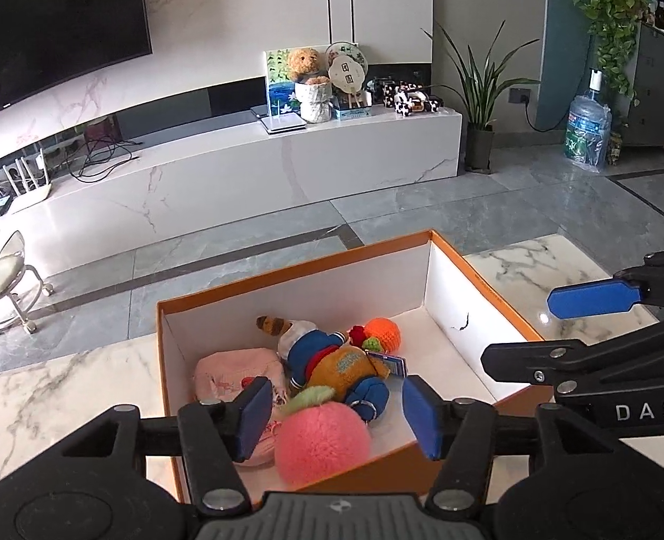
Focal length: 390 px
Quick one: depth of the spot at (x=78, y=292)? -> 1.20 m
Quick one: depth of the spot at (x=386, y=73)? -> 1.59 m
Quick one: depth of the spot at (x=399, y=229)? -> 1.37 m
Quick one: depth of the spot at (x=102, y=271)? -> 1.28 m
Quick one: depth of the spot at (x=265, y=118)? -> 1.50 m
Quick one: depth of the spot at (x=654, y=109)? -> 1.79 m
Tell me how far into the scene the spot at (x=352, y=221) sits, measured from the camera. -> 1.43 m
